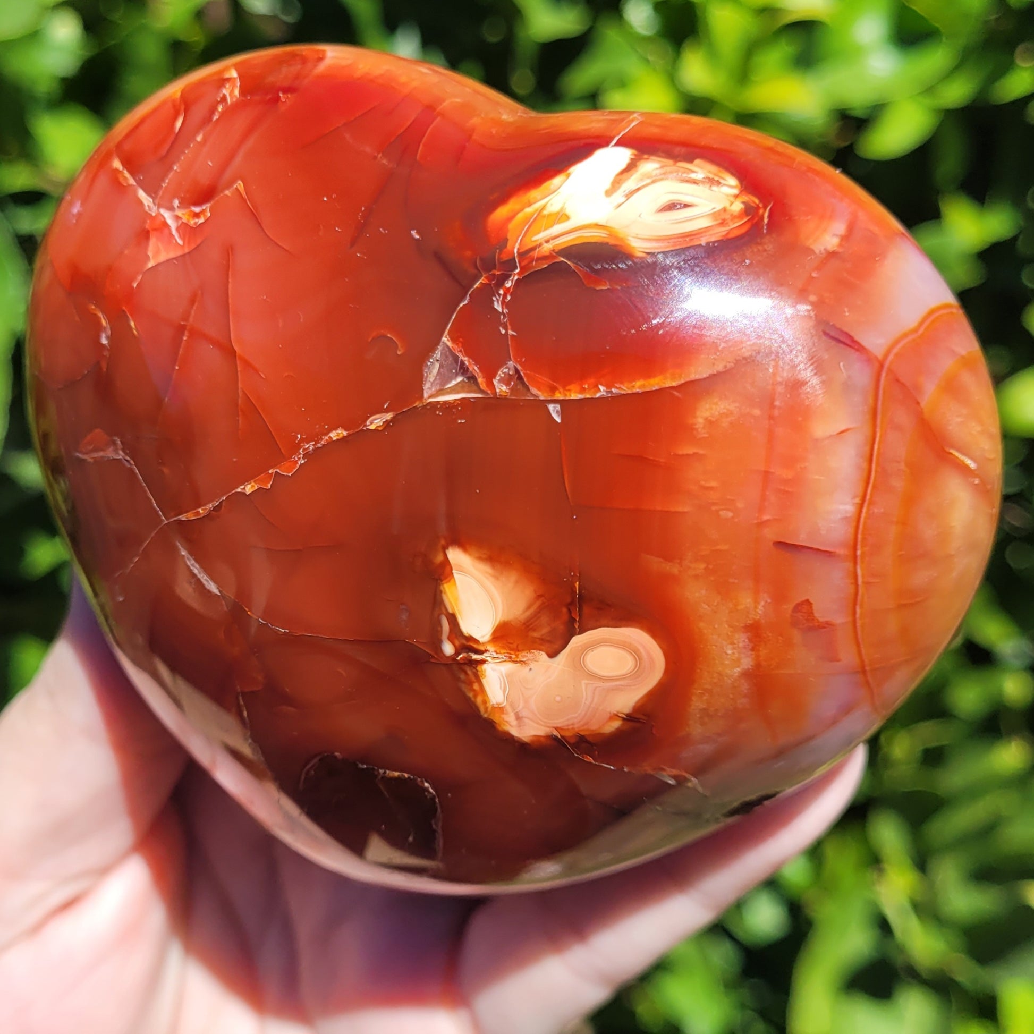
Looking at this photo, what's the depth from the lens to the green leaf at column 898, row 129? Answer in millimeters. 491 mm.
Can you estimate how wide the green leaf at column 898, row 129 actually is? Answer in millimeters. 17 mm.
